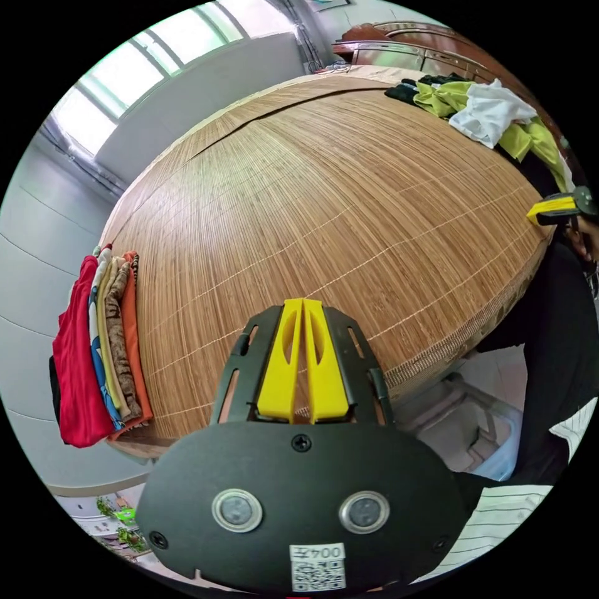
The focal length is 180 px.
**Do you think point (180, 233) or point (143, 337) is closer to the camera?**
point (143, 337)

**Along the viewing direction, how far away is point (365, 296)?**
around 227 mm

**What is the true 3D distance from point (249, 199) to point (371, 315)?**
around 361 mm

**Depth to point (371, 315), please.**
around 217 mm

**Let me check the distance from point (456, 332) to point (143, 337).**
around 618 mm

**Relative to point (456, 332), how far back does point (249, 199) sit?**
around 194 mm

**what is distance of point (157, 283) to the camera**
around 372 mm

